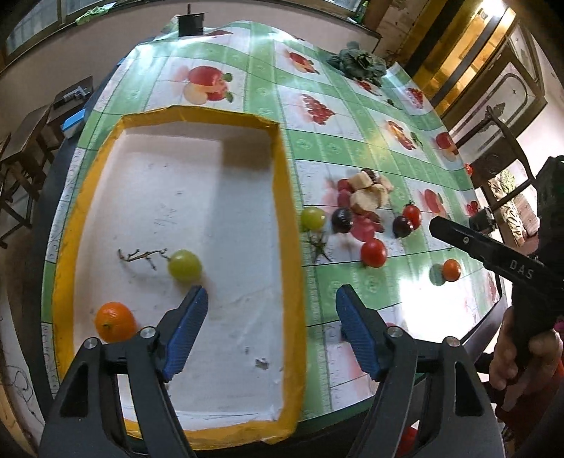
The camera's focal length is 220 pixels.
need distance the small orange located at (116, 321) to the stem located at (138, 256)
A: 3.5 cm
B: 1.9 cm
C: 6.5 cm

C

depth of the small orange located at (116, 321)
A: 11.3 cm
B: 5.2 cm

A

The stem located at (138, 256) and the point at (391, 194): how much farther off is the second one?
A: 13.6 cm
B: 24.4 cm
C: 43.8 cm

A

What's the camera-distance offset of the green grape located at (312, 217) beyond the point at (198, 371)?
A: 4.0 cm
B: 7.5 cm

B

